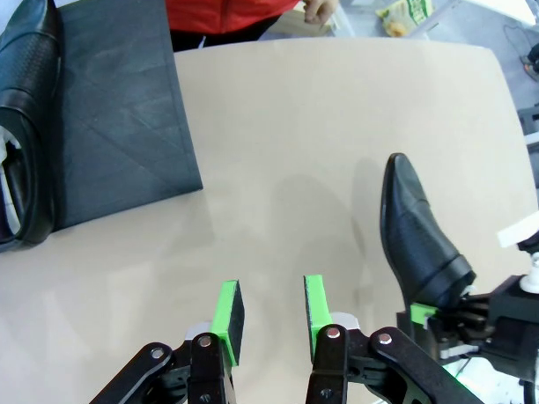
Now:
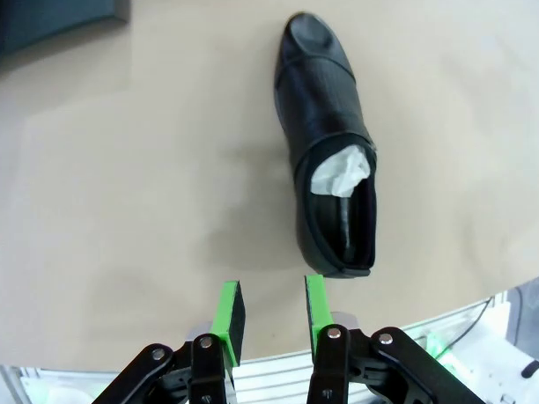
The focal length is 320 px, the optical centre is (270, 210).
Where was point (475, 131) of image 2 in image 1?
[464, 218]
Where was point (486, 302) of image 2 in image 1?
hidden
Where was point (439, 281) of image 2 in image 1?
hidden
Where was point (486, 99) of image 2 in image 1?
[470, 189]
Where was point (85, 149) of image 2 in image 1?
[184, 298]
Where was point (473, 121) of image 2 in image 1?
[462, 211]
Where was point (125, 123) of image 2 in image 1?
[218, 274]
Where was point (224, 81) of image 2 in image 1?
[292, 228]
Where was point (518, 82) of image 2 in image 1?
[491, 163]
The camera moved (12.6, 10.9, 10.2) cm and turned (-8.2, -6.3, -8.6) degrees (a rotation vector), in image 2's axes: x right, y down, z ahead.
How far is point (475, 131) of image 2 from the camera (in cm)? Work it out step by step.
Same point in image 1: (464, 218)
Lens distortion: too large to triangulate
Depth: about 36.4 cm
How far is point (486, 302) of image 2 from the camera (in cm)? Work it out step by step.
Same point in image 1: hidden, so can't triangulate
Depth: about 54.1 cm
